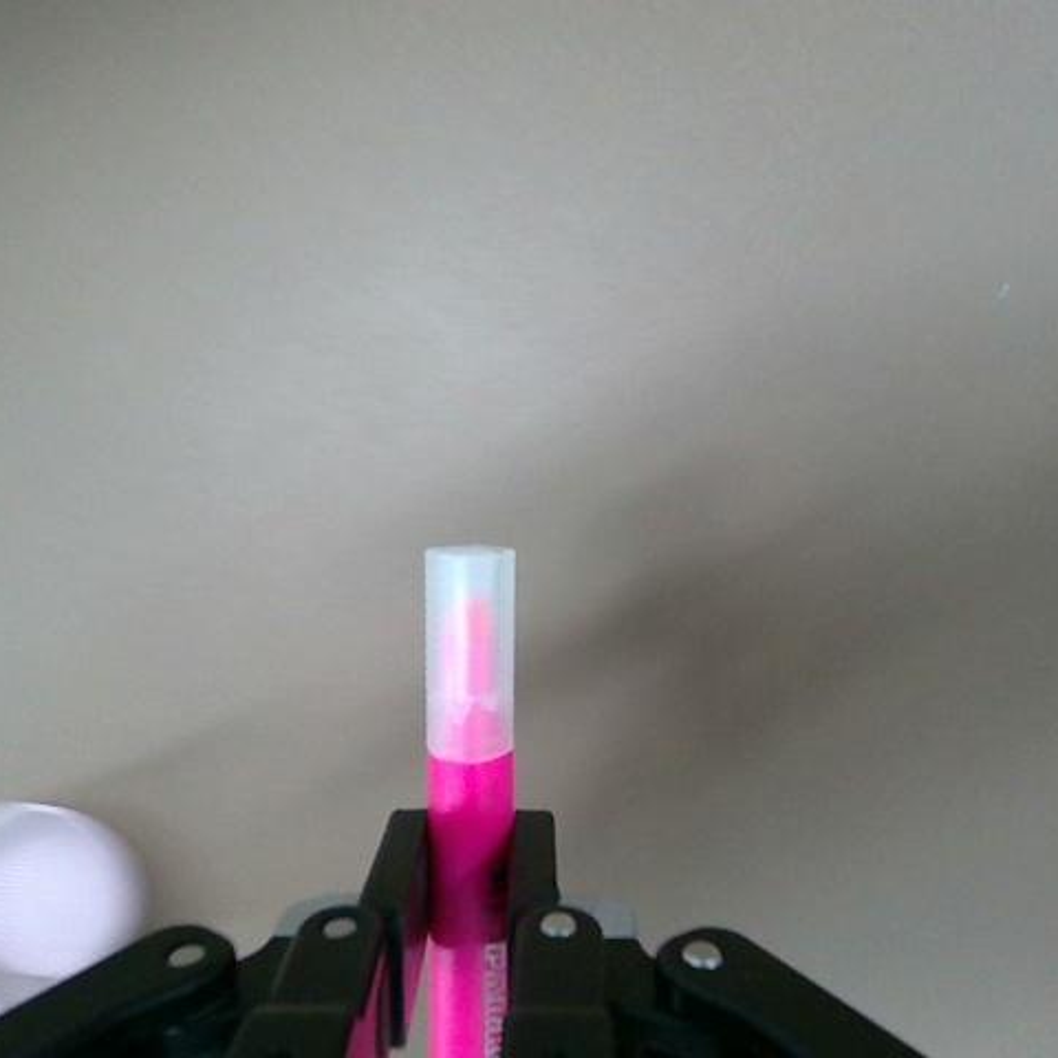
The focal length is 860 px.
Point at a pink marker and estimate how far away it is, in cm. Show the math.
Pixel: (468, 578)
Edges: (430, 802), (512, 802)
Span in the image = 512 - 430 = 82 px
True span ≈ 1.4 cm
Distance = focal length × true span / span in the image = 860 × 1.4 / 82 = 14.7 cm
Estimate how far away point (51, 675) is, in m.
0.348
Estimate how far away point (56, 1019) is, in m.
0.097
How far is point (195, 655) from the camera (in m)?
0.344
